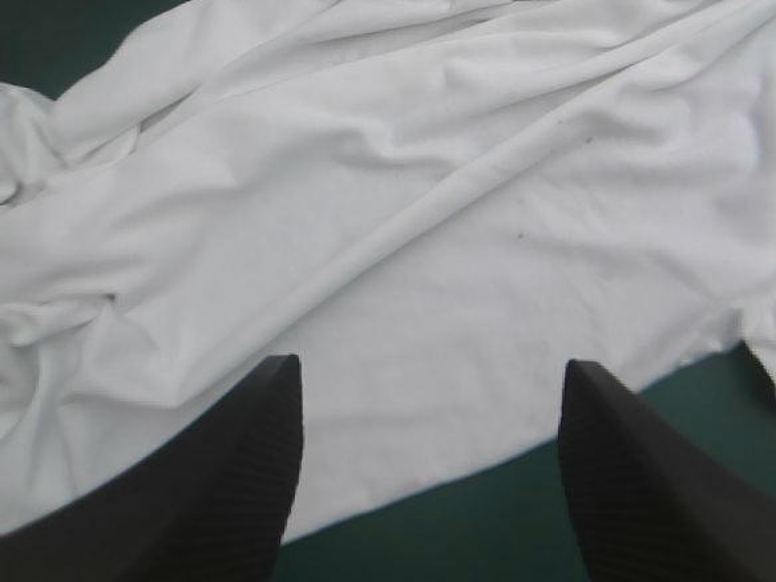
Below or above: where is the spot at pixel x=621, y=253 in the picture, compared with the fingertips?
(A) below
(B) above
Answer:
(B)
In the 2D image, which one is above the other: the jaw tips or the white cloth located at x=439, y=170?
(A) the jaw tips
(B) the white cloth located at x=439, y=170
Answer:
(B)
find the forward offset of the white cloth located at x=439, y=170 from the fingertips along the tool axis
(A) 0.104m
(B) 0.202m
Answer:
(B)
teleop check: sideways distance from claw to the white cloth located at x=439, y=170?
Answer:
0.006m to the right.
